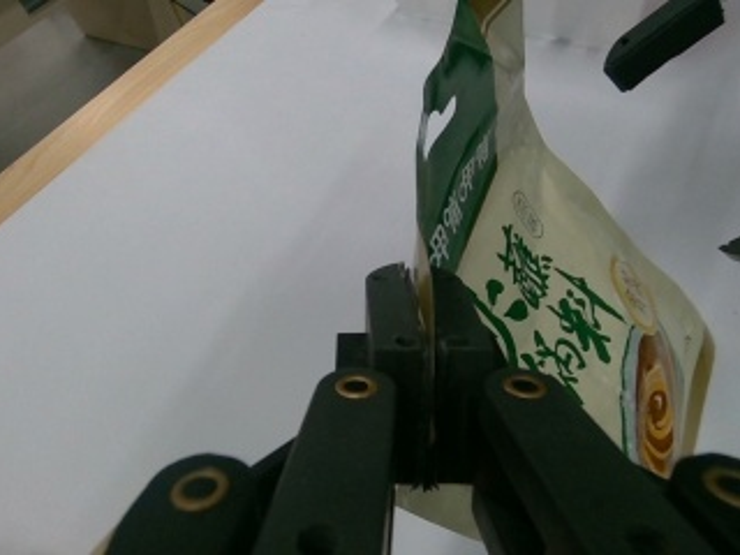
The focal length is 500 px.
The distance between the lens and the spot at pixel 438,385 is 83 mm.
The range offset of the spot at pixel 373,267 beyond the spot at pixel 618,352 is 108 mm.
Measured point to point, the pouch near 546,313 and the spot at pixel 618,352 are 33 mm apart.
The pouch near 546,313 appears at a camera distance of 133 mm.
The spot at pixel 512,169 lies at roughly 137 mm from the camera.
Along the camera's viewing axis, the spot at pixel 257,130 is 334 mm out.
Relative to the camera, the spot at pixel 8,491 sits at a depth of 216 mm.
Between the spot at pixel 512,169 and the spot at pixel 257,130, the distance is 238 mm.
